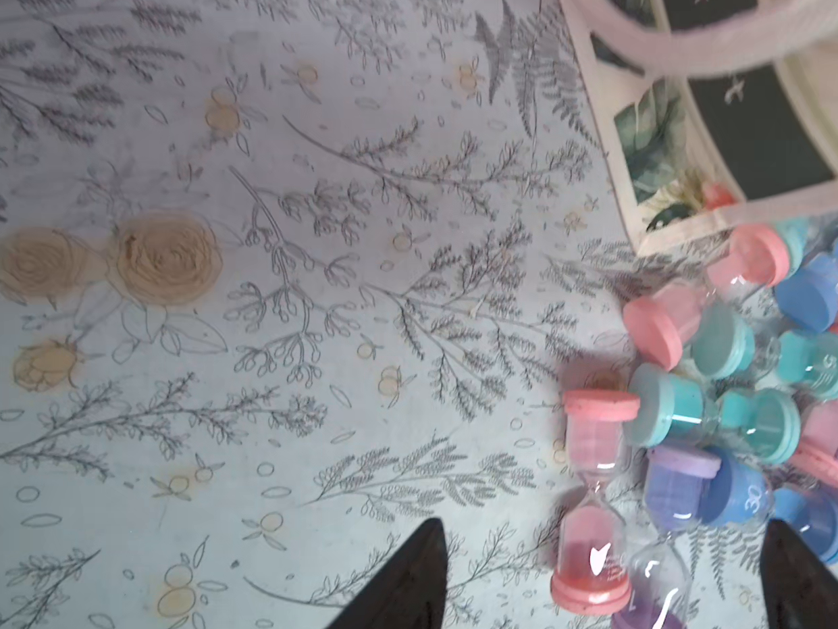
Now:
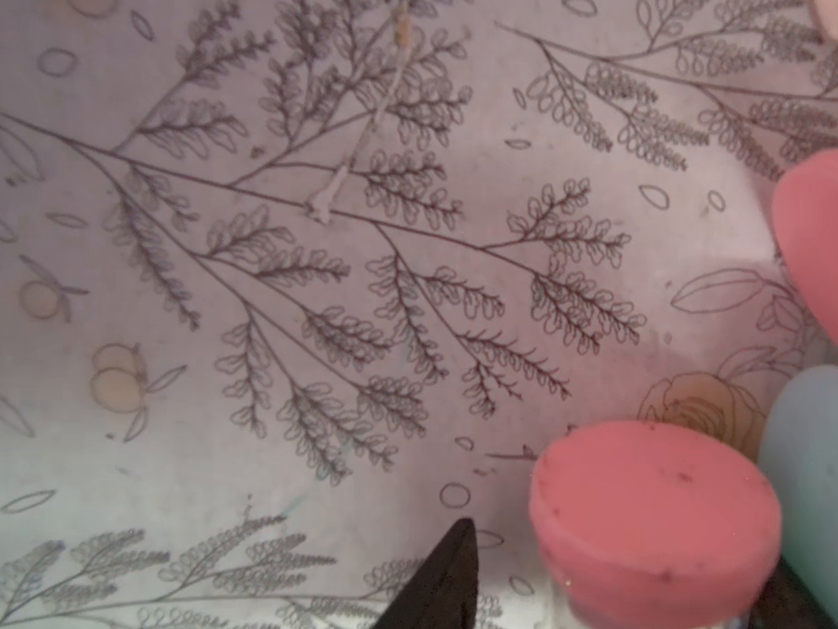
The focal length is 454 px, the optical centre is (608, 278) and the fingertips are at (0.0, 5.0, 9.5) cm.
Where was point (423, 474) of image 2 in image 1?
[504, 415]
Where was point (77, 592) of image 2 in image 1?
[356, 479]
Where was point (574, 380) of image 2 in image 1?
[560, 374]
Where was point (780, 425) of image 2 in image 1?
[634, 382]
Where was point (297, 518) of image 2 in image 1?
[453, 438]
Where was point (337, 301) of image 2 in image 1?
[476, 347]
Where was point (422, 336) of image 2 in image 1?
[506, 359]
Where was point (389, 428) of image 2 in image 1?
[492, 396]
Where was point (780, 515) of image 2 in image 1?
[634, 399]
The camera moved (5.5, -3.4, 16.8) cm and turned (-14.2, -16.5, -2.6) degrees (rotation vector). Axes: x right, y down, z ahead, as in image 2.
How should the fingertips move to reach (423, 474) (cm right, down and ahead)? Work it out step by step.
Same point in image 1: (504, 415)
Lens distortion: small
With the camera's turn undone = (504, 415) rotated by (14.2, 16.5, 2.6) degrees = (635, 294)
Shift in x = 635 - 423 = 212 px
Pixels from centre = 635 - 608 = 27 px
Depth = (focal length × move right - pixels from centre × move ahead) / shift = (454 × 5.5 - 27 × 16.8) / 212 = (2497 - 453.6) / 212 = 2043.4 / 212 = 9.6 cm
Right of the camera ≈ -3.9 cm
Down from the camera ≈ 3.9 cm
From the fingertips = (right, down, depth) - fingertips = (-3.9, 3.9, 9.6) - (0.0, 5.0, 9.5) = (-3.9, -1.1, 0.1) cm
If I closed now, would that point be between the fingertips? maybe
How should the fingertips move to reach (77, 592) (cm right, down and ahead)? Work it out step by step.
Same point in image 1: (356, 479)
Lens distortion: small
With the camera's turn undone = (356, 479) rotated by (14.2, 16.5, 2.6) degrees = (513, 335)
Shift in x = 513 - 77 = 436 px
Pixels from centre = 513 - 608 = -95 px
Depth = (focal length × move right - pixels from centre × move ahead) / shift = (454 × 5.5 - (-95) × 16.8) / 436 = (2497 - (-1596)) / 436 = 4093 / 436 = 9.4 cm
Right of the camera ≈ -11.1 cm
Down from the camera ≈ 6.1 cm
From the fingertips = (right, down, depth) - fingertips = (-11.1, 6.1, 9.4) - (0.0, 5.0, 9.5) = (-11.1, 1.1, -0.1) cm
If I closed now, would that point be between the fingertips? no
